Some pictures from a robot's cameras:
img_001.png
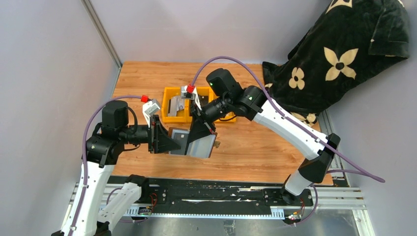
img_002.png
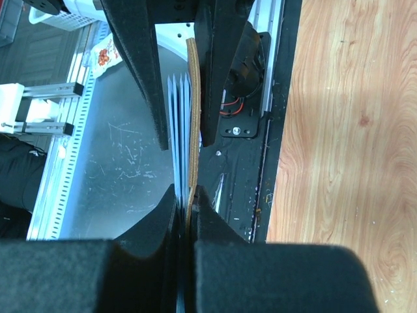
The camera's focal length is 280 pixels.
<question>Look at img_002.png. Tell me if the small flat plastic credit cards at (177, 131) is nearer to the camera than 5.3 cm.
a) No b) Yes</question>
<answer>a) No</answer>
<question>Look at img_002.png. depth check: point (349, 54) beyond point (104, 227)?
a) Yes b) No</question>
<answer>b) No</answer>
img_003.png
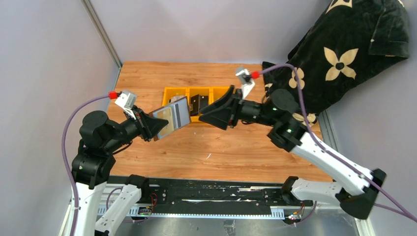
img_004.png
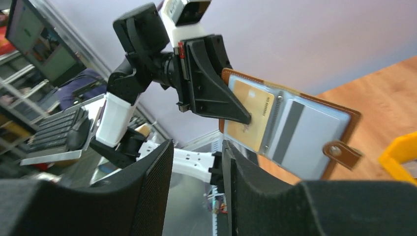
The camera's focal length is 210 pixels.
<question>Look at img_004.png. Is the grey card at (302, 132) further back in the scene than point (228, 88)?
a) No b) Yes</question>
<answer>a) No</answer>
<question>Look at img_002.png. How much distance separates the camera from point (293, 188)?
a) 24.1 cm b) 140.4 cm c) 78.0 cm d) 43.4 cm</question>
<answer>d) 43.4 cm</answer>
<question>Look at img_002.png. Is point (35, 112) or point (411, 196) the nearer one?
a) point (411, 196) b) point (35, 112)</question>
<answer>a) point (411, 196)</answer>
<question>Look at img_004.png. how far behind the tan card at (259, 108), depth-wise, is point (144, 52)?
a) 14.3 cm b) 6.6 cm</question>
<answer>b) 6.6 cm</answer>
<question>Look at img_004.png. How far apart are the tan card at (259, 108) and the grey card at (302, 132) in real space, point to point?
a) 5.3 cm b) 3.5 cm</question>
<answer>a) 5.3 cm</answer>
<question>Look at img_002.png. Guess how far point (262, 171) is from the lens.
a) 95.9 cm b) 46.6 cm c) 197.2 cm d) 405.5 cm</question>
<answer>b) 46.6 cm</answer>
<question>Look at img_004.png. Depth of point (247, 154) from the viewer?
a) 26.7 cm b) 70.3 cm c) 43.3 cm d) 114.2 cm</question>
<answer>b) 70.3 cm</answer>
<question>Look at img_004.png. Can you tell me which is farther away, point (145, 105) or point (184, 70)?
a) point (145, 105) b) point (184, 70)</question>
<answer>a) point (145, 105)</answer>
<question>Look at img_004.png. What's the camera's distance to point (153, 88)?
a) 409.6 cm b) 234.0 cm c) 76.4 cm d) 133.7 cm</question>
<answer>c) 76.4 cm</answer>
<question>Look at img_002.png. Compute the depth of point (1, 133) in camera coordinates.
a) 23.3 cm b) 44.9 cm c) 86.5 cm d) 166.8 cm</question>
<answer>c) 86.5 cm</answer>
